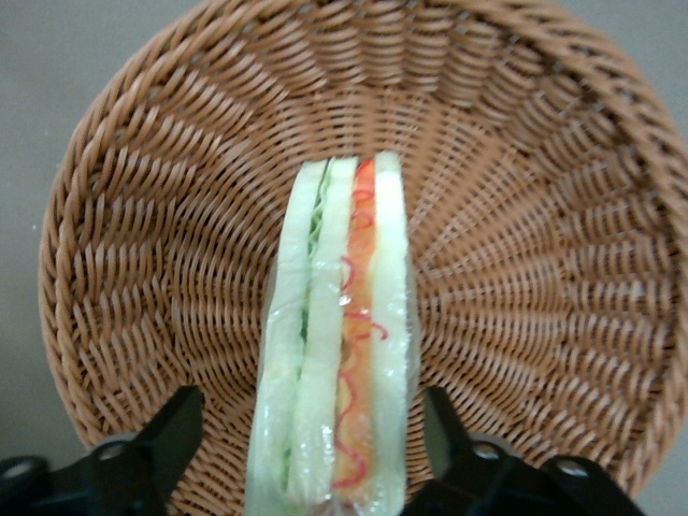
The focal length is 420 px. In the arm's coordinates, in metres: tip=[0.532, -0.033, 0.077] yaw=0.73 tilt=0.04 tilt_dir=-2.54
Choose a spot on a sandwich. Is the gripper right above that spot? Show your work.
Sandwich: at (335, 355)
Going straight down, the gripper lands at: (316, 397)
Error right in the image ≈ 0.010 m
Error up in the image ≈ 0.026 m
Image right, in the arm's axes = (cos(yaw), sin(yaw)) = (cos(0.73), sin(0.73)) = (0.745, 0.667)
Image up, in the arm's axes = (-sin(yaw), cos(yaw)) = (-0.667, 0.745)
Move = error right × image right + error up × image up = 0.010 × (0.745, 0.667) + 0.026 × (-0.667, 0.745) = (-0.010, 0.026) m
Goal = tip + move = (0.532, -0.033) + (-0.010, 0.026) = (0.522, -0.007) m
Length of the move = √((-0.010)² + 0.026²) = 0.028 m
Lined up (within 0.02 m)? 0.028 ≥ 0.02, so no
